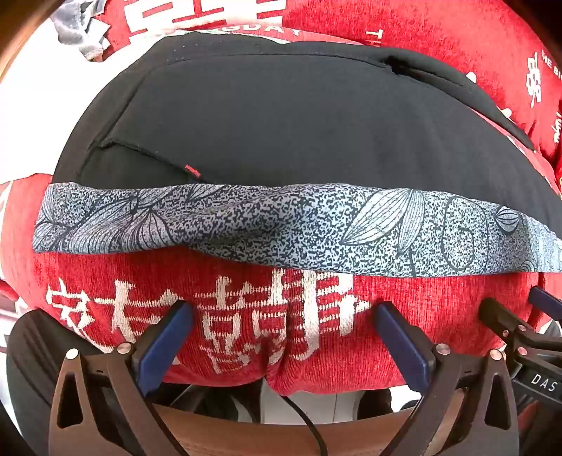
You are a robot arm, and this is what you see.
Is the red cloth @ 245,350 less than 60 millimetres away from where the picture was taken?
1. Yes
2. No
2
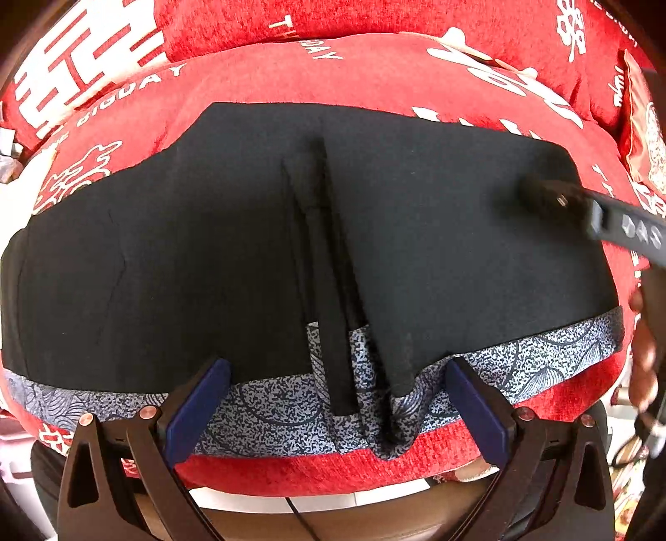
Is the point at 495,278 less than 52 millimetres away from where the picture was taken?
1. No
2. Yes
1
